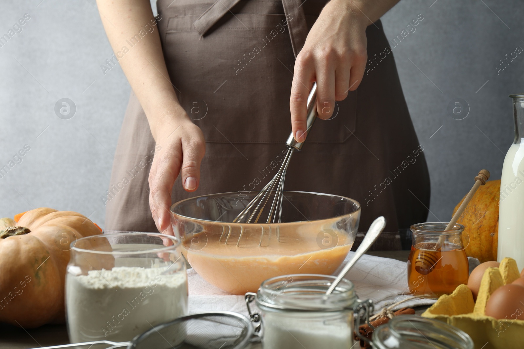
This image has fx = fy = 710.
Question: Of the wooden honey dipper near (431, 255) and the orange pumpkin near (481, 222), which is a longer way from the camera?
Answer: The orange pumpkin

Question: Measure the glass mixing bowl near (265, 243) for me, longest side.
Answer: 212 millimeters

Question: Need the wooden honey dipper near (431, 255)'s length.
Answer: 146 millimeters

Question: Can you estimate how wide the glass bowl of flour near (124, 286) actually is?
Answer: 122 millimeters

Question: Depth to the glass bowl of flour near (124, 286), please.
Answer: 684 millimeters

